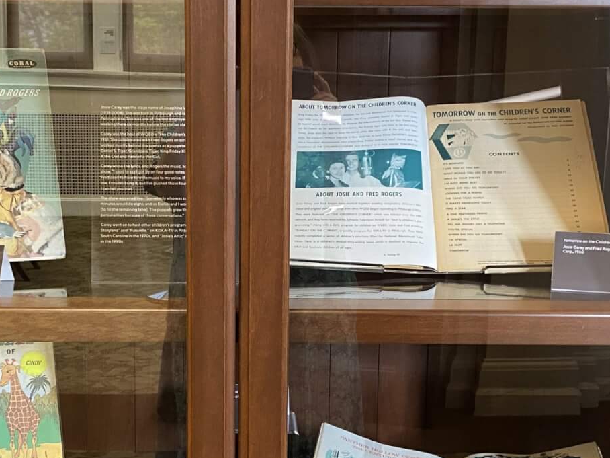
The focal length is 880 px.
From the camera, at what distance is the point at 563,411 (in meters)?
1.14

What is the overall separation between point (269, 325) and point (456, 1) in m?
0.41

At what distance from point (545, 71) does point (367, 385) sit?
437 millimetres

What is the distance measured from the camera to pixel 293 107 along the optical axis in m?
0.97

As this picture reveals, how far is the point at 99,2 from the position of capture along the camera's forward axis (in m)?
0.97

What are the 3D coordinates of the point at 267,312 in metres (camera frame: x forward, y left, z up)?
(0.94, 0.04, -0.09)

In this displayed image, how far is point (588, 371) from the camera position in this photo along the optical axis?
42.7 inches

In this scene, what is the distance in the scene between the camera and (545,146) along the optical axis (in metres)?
1.13

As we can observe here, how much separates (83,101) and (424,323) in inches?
18.5

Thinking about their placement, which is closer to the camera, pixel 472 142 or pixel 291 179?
pixel 291 179

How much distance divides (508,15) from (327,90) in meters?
0.22

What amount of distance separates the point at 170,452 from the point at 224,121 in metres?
0.38

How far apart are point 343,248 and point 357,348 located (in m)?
0.12

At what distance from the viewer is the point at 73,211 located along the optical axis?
1.03 meters

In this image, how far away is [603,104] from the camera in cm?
112

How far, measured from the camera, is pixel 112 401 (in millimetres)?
1025

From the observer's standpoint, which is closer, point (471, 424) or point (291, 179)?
point (291, 179)

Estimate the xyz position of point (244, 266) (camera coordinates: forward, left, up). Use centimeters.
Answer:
(93, 6, -4)

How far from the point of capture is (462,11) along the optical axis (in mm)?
1025

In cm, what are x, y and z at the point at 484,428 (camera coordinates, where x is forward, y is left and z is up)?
(116, -24, -26)
